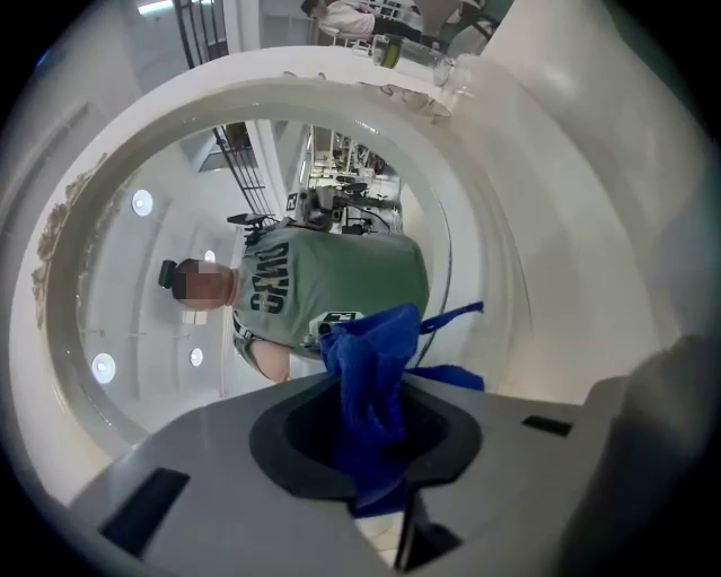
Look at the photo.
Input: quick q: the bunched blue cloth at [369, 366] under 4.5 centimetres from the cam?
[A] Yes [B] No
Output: [B] No
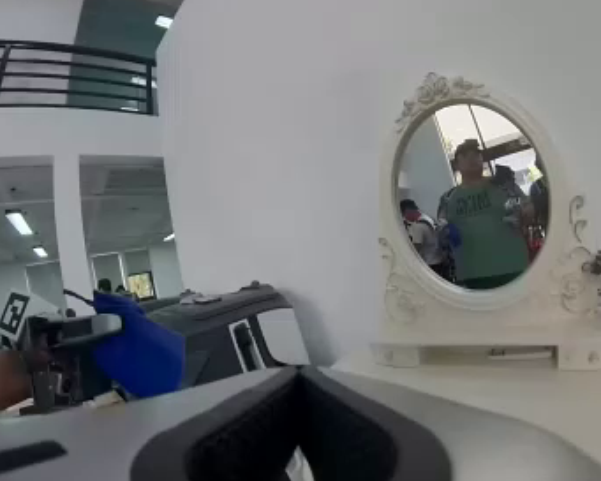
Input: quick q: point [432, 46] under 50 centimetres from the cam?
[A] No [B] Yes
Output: [A] No
